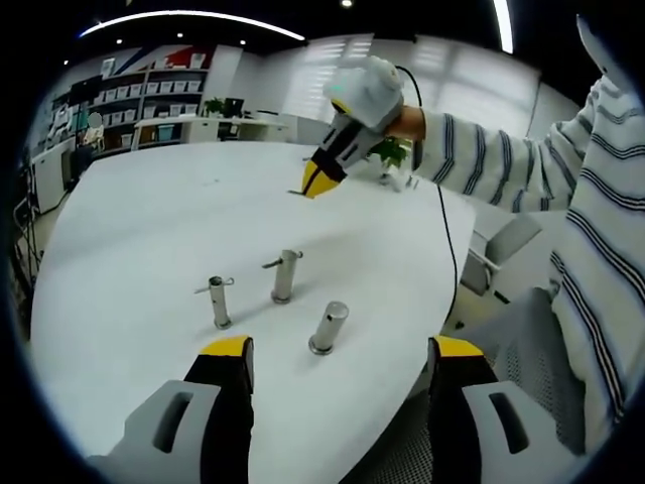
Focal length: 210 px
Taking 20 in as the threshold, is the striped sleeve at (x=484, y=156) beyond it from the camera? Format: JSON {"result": false}
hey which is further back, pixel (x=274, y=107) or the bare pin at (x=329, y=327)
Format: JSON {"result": "pixel (x=274, y=107)"}
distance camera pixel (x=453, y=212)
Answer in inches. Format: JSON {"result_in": 39}
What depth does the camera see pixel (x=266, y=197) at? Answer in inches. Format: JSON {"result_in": 19}
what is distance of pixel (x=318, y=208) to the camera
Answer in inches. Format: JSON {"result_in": 20}
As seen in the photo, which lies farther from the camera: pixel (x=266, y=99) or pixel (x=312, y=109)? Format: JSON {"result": "pixel (x=266, y=99)"}
